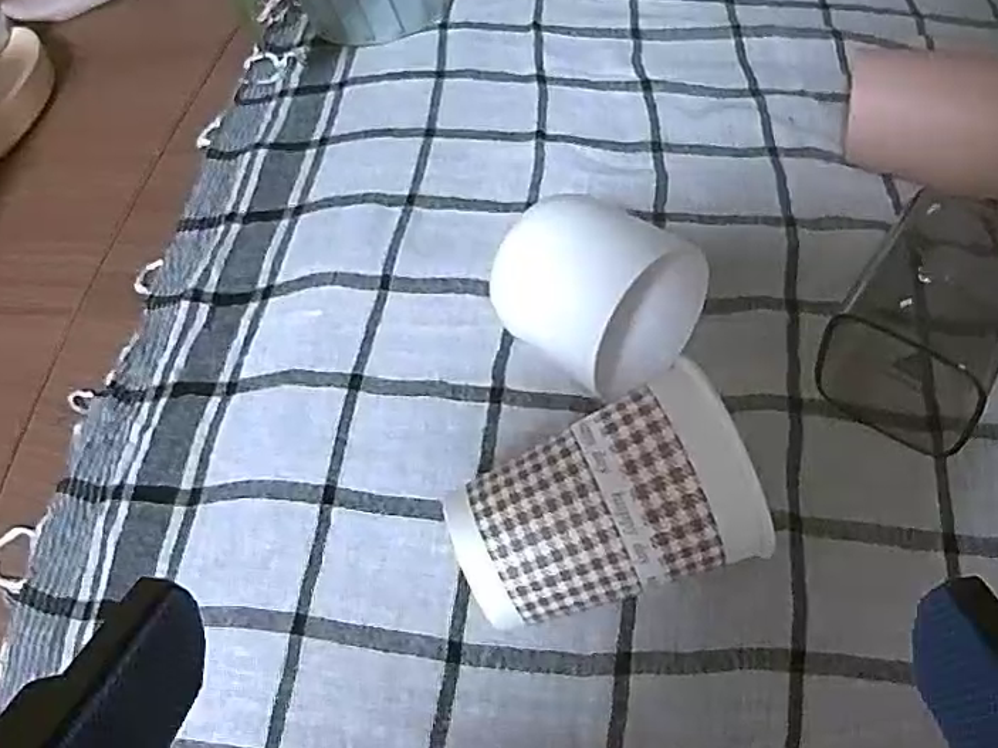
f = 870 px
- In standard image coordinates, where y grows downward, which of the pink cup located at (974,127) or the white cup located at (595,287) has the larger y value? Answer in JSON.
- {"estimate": "the white cup"}
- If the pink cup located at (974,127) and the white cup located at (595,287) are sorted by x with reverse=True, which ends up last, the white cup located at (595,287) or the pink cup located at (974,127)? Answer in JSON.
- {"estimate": "the white cup"}
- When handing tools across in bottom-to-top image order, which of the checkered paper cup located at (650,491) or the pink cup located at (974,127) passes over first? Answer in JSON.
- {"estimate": "the checkered paper cup"}
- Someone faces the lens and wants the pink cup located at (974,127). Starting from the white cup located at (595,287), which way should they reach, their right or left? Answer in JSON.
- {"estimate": "left"}
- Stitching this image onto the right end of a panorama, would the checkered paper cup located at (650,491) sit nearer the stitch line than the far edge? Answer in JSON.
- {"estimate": "no"}
